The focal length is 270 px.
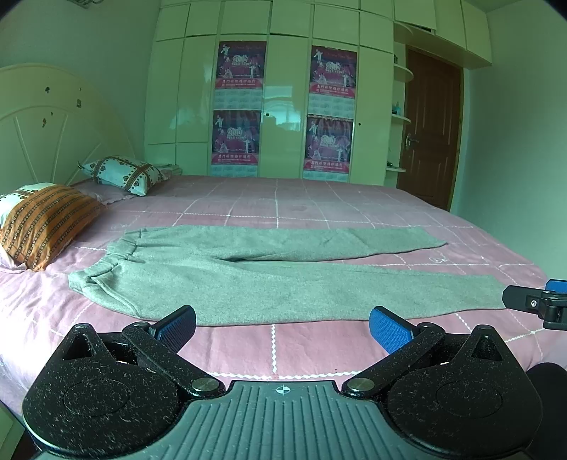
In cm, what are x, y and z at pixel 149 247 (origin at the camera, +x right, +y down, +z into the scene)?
(-29.0, 1.5, 54.5)

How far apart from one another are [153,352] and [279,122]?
2.205 meters

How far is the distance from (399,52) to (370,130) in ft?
3.799

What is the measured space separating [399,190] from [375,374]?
167.2 centimetres

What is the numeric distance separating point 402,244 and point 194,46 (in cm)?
222.2

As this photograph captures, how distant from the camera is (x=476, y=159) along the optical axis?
233.6 cm

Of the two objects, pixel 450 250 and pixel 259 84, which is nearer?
pixel 450 250

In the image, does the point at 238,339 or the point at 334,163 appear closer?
the point at 238,339

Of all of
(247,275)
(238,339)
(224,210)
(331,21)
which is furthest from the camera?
(331,21)

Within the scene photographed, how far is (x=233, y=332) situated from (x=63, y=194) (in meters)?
0.704

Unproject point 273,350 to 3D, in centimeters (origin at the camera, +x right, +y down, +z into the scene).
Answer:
(-0.7, 13.0, 29.5)

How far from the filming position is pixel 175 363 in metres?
0.069

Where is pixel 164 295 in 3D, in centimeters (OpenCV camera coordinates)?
(-17.6, 8.6, 37.6)

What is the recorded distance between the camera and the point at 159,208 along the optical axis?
0.854 m

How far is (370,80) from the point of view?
6.177 feet

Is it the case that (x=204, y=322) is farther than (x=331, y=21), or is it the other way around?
(x=331, y=21)

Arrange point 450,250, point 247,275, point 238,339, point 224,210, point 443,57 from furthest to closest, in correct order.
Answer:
point 443,57, point 224,210, point 450,250, point 247,275, point 238,339

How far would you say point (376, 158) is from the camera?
2168mm

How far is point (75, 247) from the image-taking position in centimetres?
54.4

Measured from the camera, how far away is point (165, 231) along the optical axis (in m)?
0.634

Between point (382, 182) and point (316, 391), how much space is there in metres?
2.434

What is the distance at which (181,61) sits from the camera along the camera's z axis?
176.6 centimetres

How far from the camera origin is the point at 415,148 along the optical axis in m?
2.581
